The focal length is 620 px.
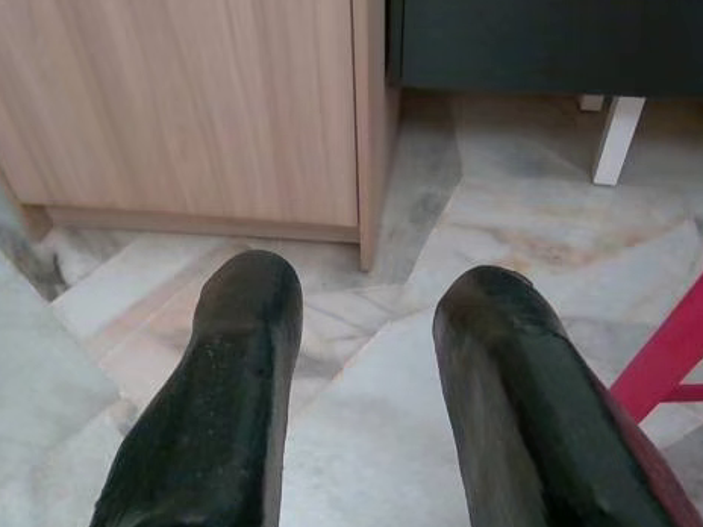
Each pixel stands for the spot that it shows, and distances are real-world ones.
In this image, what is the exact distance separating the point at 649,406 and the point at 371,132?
457 mm

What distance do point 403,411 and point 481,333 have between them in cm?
70.7

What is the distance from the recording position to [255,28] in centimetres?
68.4

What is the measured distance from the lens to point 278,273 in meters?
0.103

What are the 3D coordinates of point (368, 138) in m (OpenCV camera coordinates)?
(0.022, -0.156, 0.772)

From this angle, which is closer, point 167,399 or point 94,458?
point 167,399

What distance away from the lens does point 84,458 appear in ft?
2.389

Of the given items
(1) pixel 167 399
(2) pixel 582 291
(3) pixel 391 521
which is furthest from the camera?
(2) pixel 582 291

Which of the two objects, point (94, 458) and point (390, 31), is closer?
point (94, 458)

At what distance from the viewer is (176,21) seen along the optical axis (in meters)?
0.691

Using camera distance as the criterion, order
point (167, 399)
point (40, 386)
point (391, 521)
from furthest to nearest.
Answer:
1. point (40, 386)
2. point (391, 521)
3. point (167, 399)

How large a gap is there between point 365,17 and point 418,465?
0.509 m

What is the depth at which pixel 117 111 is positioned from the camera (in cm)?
79.3

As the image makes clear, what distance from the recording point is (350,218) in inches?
34.15

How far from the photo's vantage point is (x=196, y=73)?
2.414 ft

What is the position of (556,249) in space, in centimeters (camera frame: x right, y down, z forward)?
(31.9, -2.2, 96.4)

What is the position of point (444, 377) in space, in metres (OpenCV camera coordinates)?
(0.016, 0.020, 0.108)

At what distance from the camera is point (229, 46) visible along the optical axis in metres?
0.705

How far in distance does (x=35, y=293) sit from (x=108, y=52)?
407 millimetres

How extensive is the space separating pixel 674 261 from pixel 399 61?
511mm

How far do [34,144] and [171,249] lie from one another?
255mm

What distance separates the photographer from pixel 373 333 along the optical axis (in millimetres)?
854

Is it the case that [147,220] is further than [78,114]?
Yes
